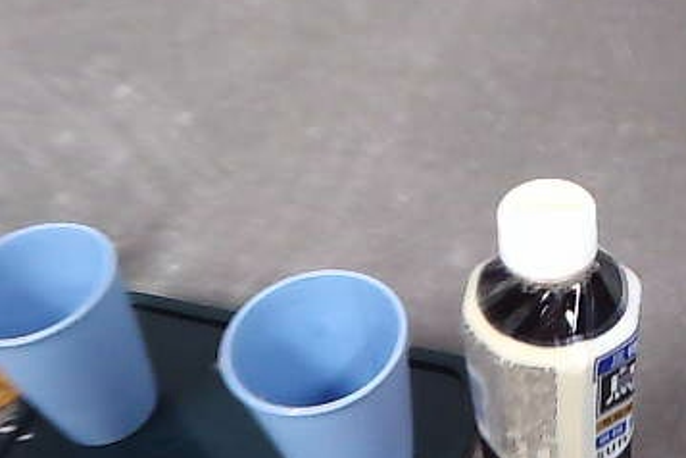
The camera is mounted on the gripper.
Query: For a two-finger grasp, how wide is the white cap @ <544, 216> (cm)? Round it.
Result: 3 centimetres
